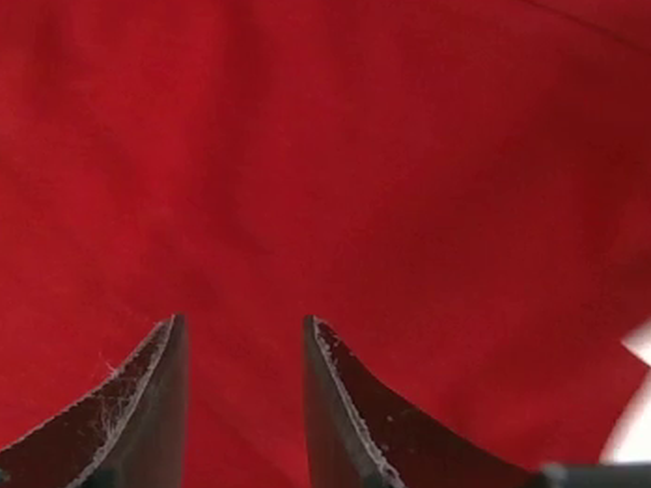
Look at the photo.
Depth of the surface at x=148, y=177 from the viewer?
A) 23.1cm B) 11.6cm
A) 23.1cm
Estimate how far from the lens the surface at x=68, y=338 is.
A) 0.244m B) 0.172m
A) 0.244m
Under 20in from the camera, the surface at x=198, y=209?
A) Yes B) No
A) Yes
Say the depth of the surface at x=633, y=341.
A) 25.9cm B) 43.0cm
A) 25.9cm
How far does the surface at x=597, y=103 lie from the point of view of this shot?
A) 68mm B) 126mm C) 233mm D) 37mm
C) 233mm
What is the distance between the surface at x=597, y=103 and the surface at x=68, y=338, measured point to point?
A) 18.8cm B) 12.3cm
A) 18.8cm
